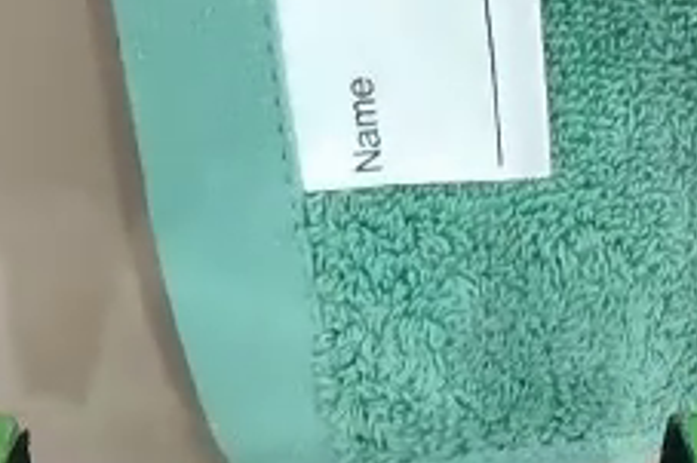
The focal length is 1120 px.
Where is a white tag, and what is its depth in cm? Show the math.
Pixel: (416, 62)
Opposite edges: (285, 74), (542, 54)
Apparent size = sqrt((542 - 285)^2 + (74 - 54)^2) = 258 px
True size: about 3.1 cm
Distance from the camera = focal length * true size / apparent size = 1120 * 3.1 / 258 = 13.5 cm
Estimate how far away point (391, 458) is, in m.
0.160
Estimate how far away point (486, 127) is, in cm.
13.7
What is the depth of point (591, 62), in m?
0.133
